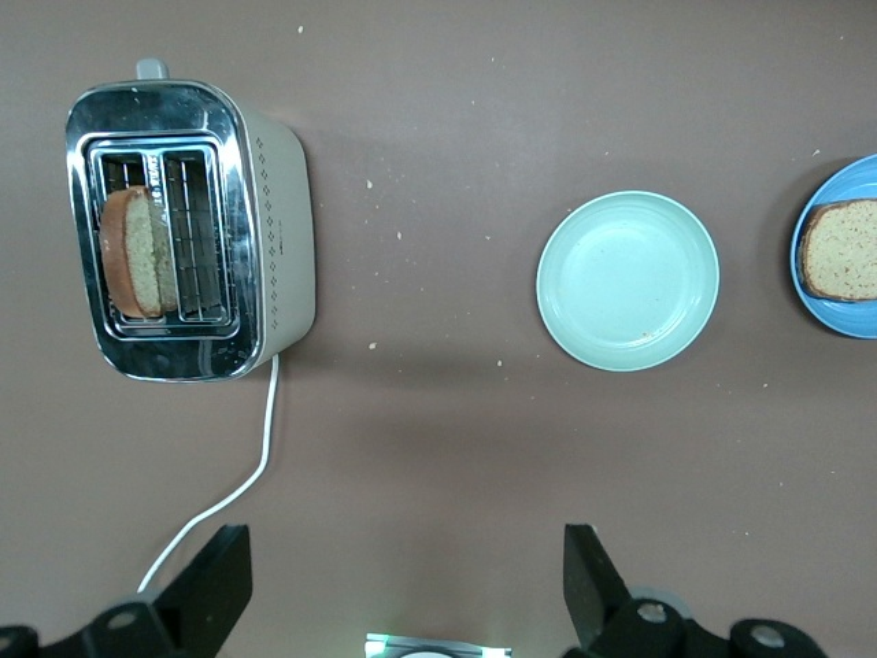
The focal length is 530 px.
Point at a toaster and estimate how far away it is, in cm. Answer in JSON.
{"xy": [221, 167], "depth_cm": 42.3}
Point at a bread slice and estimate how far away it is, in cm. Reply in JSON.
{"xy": [134, 243], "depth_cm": 40.7}
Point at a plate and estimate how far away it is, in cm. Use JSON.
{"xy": [628, 266], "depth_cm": 59.4}
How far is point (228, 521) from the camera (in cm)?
68.9
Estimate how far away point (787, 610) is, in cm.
67.6
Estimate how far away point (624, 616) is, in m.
0.105
